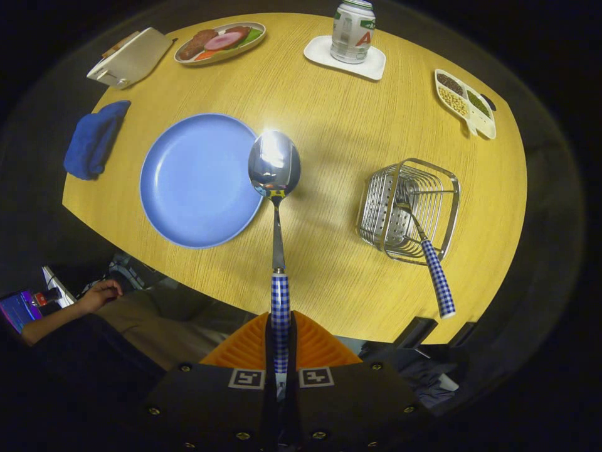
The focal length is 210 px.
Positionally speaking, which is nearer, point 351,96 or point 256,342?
point 256,342

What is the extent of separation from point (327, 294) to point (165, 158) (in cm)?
34.2

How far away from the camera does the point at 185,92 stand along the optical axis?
25.0cm

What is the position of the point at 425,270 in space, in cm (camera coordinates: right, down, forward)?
(19.4, 7.6, 27.0)

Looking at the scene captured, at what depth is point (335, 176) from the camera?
0.263 m

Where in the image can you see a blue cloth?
[95,139]

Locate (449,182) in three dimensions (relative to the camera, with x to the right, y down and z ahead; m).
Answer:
(0.235, -0.079, 0.254)

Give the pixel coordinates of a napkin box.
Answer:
[130, 58]

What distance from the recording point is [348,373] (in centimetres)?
6.1

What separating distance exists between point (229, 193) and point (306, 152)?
12.1 cm

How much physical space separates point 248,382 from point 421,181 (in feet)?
1.017

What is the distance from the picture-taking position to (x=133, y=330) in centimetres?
19.1

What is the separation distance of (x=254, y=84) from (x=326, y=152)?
0.181 metres

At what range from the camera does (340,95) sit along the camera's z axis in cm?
24.8

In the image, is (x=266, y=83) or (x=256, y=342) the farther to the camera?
(x=266, y=83)

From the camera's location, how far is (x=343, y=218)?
0.269m

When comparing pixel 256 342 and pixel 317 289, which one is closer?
pixel 256 342

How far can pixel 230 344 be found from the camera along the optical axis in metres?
0.088

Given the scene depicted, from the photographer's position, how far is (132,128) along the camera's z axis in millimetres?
259

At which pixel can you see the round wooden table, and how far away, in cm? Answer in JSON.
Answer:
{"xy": [328, 125], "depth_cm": 25.5}

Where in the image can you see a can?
[353,25]

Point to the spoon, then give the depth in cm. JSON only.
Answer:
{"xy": [274, 188], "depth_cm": 15.2}

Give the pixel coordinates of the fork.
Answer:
[431,263]
